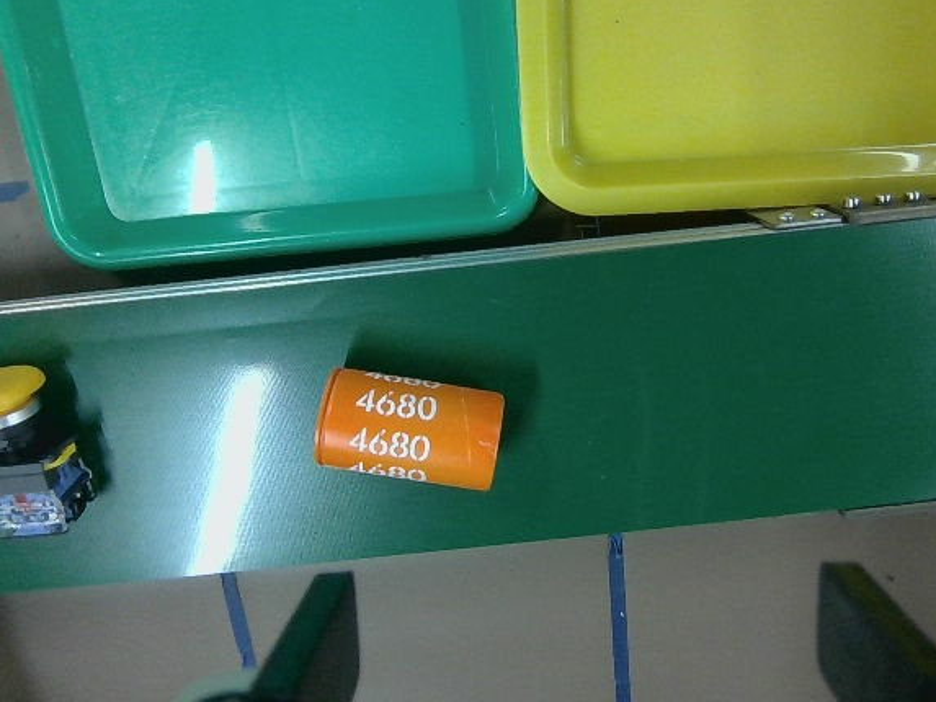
Q1. Sweeping a vertical line from the image's left edge toward its right, would it reach the yellow button at column 20, row 379 before the orange cylinder at column 386, row 425?
A1. Yes

Q2. Would the yellow button at column 20, row 379 mostly fit inside a crop of the image's right half?
A2. No

